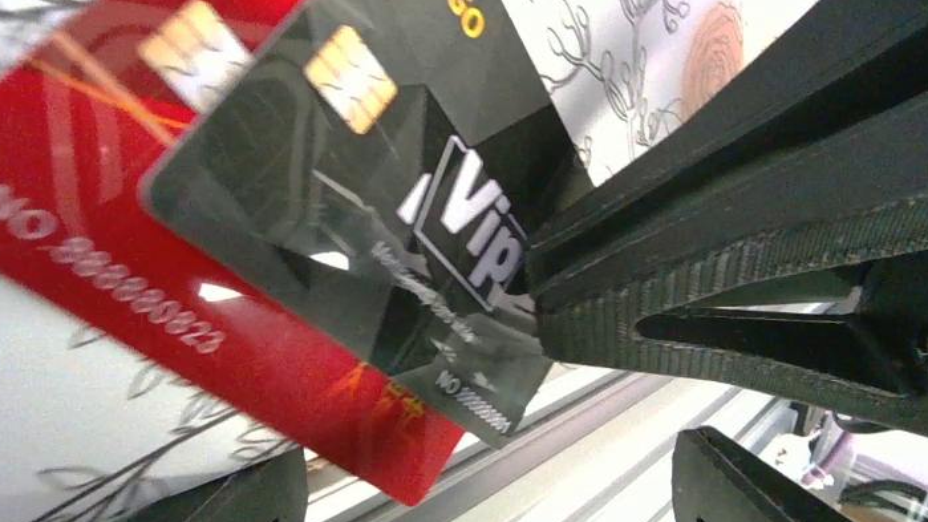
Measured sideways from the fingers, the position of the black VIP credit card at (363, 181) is 0.7 inches to the left.
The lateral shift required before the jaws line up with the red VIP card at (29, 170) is 1.6 inches to the left.
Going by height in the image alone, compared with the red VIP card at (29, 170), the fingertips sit lower.
